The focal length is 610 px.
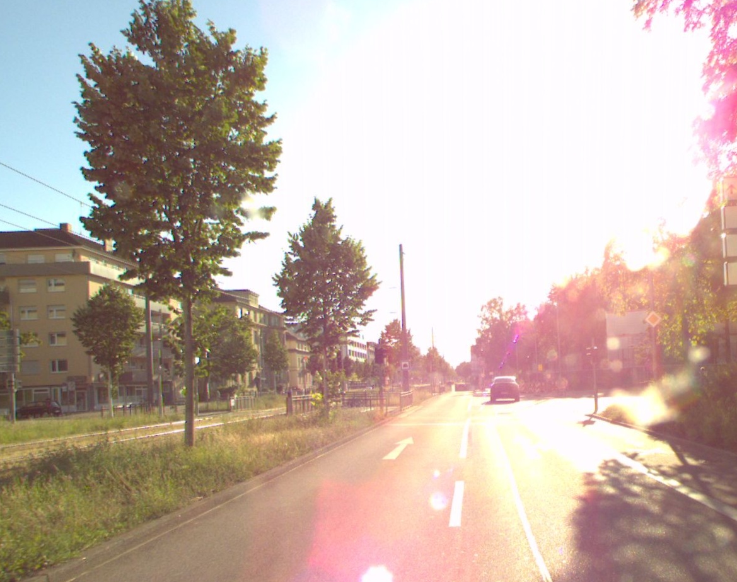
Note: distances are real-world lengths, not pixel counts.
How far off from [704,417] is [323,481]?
8.40m

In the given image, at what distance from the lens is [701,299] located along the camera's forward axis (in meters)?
20.6

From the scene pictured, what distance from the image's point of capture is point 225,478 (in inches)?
366

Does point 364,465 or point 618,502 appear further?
point 364,465

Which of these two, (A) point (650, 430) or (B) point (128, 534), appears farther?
(A) point (650, 430)

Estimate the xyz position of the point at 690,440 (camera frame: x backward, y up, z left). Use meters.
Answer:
(-12.55, -3.29, -7.33)

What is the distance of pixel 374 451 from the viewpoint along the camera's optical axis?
537 inches

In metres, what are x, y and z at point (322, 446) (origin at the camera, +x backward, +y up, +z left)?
(-13.84, -3.45, 0.95)

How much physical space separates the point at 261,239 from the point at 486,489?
18.9 ft

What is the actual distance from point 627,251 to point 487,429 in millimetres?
9080

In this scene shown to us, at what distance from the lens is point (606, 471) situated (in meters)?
9.33

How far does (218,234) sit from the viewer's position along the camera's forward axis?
1225 centimetres

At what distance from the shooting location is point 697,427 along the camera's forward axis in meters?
12.9

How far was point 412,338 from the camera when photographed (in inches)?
1895

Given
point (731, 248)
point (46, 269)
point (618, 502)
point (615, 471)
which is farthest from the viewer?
point (46, 269)

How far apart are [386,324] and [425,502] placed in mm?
39929

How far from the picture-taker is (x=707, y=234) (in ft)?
59.8

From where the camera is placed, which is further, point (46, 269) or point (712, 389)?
point (46, 269)

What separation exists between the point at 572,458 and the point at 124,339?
2619cm

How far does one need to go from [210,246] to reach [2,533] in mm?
5888

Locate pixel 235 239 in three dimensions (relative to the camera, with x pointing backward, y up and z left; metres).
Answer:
(-11.09, 0.79, 2.08)

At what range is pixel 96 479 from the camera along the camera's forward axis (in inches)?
360

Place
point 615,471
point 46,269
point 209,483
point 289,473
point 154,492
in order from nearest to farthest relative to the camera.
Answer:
point 154,492, point 209,483, point 615,471, point 289,473, point 46,269
